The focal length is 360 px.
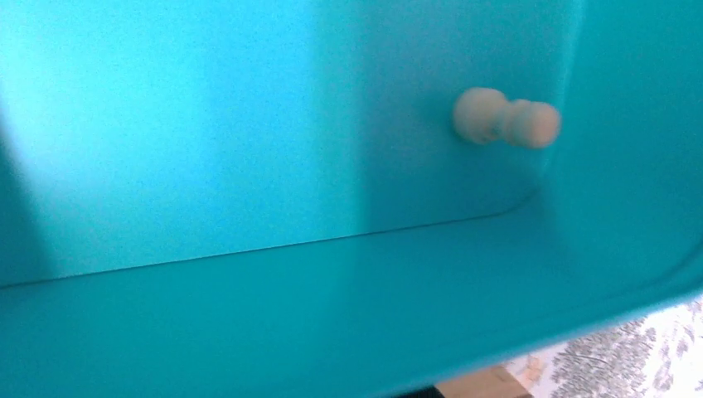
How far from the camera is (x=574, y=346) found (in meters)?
0.176

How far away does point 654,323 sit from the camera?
198mm
